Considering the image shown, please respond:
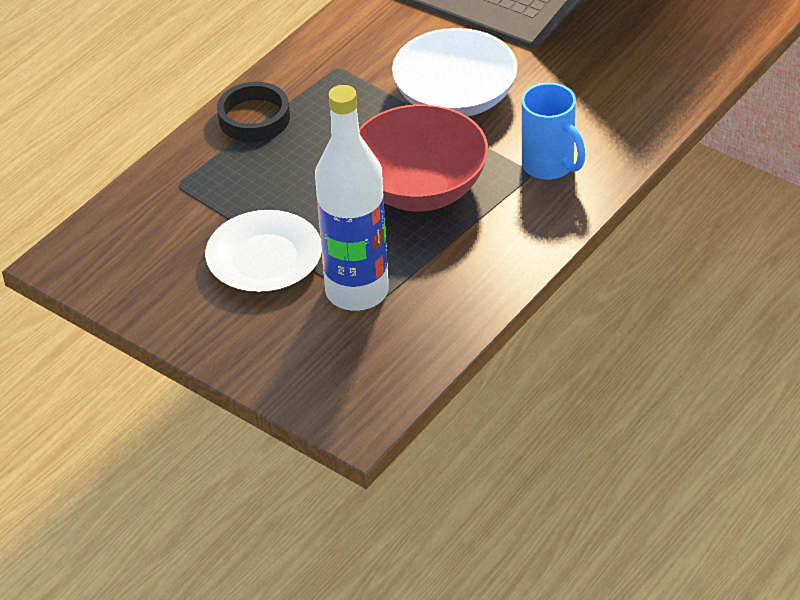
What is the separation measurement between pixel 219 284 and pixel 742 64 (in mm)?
774

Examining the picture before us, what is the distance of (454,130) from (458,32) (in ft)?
0.633

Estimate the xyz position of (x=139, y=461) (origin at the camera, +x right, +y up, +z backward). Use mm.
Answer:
(-393, -244, -3138)

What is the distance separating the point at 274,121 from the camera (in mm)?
2667

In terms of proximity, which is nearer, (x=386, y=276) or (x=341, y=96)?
(x=341, y=96)

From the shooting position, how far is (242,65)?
3.792m

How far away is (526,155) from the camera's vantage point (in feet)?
8.521

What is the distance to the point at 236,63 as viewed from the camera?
3.796 m

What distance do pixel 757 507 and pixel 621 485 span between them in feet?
0.656

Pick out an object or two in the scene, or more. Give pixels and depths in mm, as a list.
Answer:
- mug (550, 132): 2550 mm

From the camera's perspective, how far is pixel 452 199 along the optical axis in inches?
99.52

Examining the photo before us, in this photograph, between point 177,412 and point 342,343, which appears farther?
point 177,412

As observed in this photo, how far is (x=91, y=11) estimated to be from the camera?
3.922 metres

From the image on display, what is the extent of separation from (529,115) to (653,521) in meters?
0.755

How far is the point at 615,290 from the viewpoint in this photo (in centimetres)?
335.3

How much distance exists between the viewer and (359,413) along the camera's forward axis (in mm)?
2347

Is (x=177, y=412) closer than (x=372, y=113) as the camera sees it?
No

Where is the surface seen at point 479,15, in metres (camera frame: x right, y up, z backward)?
(0.108, 0.387, -2.827)
